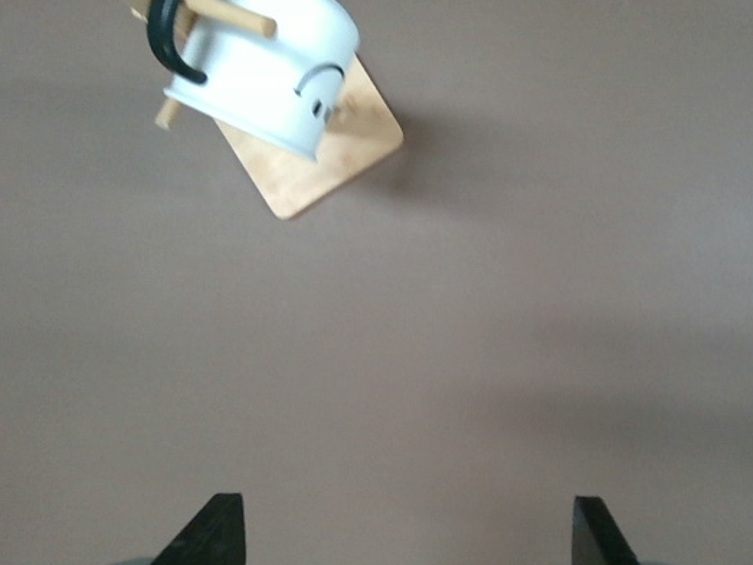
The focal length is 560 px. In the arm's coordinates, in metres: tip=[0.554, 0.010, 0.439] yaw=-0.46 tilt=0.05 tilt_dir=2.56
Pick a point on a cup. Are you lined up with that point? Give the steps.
Cup: at (274, 88)
Spot straight below the gripper: (453, 338)
Gap right in the image ≈ -0.086 m
Gap up in the image ≈ 0.175 m
Image right, in the arm's axes = (cos(yaw), sin(yaw)) = (cos(-0.46), sin(-0.46)) = (0.896, -0.444)
Image up, in the arm's axes = (-sin(yaw), cos(yaw)) = (0.444, 0.896)
Move = gap right × image right + gap up × image up = -0.086 × (0.896, -0.444) + 0.175 × (0.444, 0.896) = (0.001, 0.195) m
Goal = tip + move = (0.554, 0.010) + (0.001, 0.195) = (0.555, 0.205) m
Distance to move = √(0.001² + 0.195²) = 0.195 m
Lined up (within 0.02 m)? 0.195 ≥ 0.02, so no
